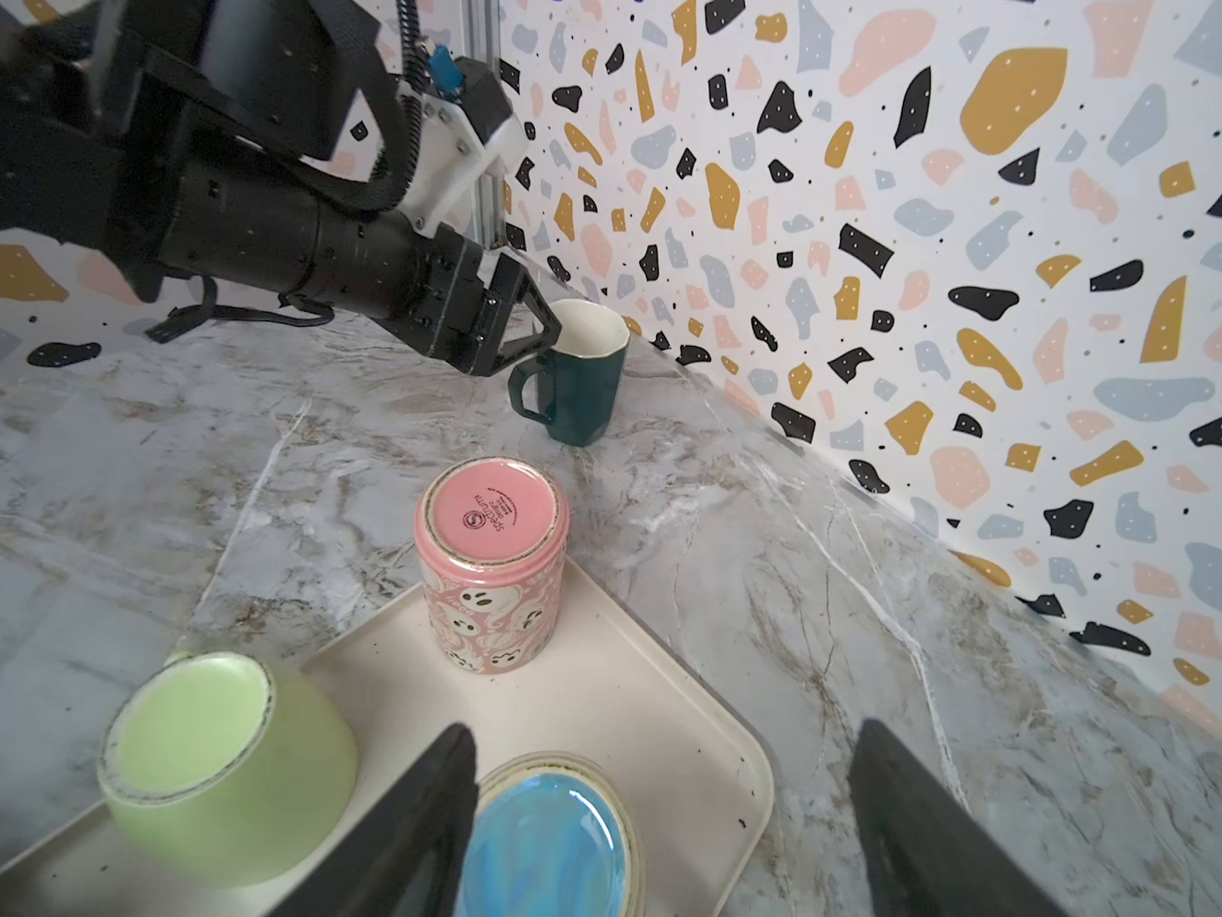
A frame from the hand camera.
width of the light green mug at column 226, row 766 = 115 mm.
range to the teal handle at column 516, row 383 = 418 mm.
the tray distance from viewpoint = 352 mm.
